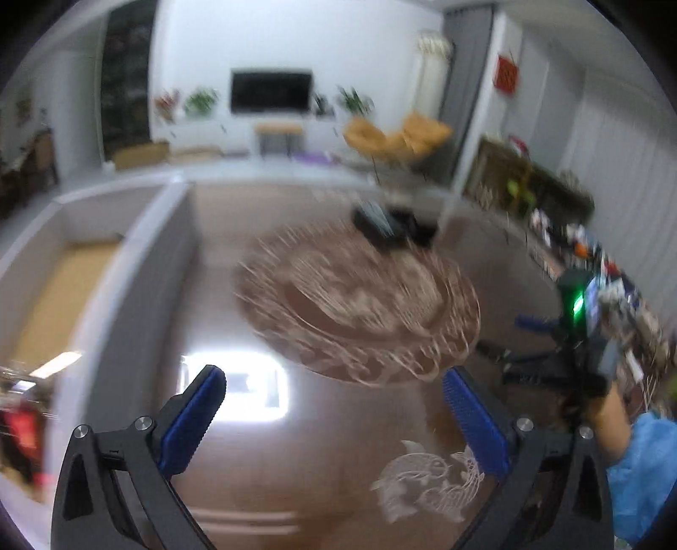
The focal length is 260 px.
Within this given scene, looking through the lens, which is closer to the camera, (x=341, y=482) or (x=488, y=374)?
(x=341, y=482)

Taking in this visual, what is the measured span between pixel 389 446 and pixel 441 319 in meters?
0.186

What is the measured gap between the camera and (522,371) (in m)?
0.181

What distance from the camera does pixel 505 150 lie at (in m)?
1.654

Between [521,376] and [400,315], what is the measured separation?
0.561ft

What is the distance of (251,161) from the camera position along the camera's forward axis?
7.144ft

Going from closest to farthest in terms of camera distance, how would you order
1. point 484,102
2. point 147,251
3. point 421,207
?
point 147,251
point 421,207
point 484,102

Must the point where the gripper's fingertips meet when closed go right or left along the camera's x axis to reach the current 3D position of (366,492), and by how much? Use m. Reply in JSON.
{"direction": "right", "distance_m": 0.029}

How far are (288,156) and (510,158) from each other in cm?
212.9

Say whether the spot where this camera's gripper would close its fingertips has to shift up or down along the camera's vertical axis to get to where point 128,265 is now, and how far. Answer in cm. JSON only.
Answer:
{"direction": "up", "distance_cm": 6.0}

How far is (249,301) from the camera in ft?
0.981

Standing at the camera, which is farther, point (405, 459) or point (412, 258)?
point (412, 258)

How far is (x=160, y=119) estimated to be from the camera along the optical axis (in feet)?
6.430

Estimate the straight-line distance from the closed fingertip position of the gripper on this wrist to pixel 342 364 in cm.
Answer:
13.4

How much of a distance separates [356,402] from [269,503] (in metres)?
0.123

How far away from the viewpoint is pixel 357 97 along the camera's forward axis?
2219mm

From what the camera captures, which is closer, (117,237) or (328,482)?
(328,482)

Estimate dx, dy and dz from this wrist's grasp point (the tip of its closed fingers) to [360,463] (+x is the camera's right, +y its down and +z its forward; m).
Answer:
(0.025, 0.111, 0.057)

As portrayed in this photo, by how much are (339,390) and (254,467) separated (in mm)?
108

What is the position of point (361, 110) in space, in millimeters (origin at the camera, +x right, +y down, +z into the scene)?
(327, -1994, 2334)

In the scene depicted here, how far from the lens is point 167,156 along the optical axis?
2.040 m

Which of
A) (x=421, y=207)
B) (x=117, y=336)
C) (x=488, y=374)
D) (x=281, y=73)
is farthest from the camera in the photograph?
(x=281, y=73)

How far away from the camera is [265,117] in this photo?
2.189m

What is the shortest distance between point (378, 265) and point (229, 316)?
224 mm

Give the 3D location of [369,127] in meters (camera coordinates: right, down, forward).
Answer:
(0.333, -1.451, 1.941)

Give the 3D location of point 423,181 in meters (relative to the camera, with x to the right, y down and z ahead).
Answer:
(0.917, -1.111, 2.325)

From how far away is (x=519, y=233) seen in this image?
0.627m
